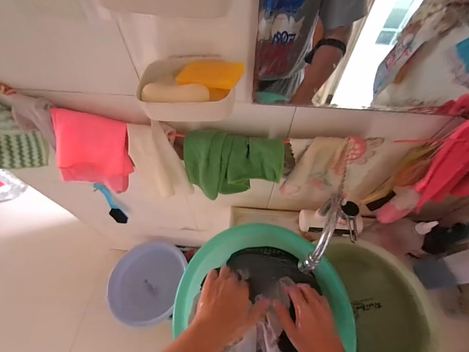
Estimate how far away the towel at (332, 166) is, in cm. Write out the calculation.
Edges: (289, 142), (384, 140)
True size ≈ 17.5 cm
Apparent size = √((384 - 289)² + (142 - 140)²) = 95 px
Focal length ≈ 220 px
Distance from the camera = focal length × true size / apparent size = 220 × 17.5 / 95 = 40.5 cm
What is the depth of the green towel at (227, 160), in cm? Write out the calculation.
Edges: (183, 160), (284, 160)
True size ≈ 18.8 cm
Apparent size = 284 - 183 = 101 px
Distance from the camera = focal length × true size / apparent size = 220 × 18.8 / 101 = 41.0 cm
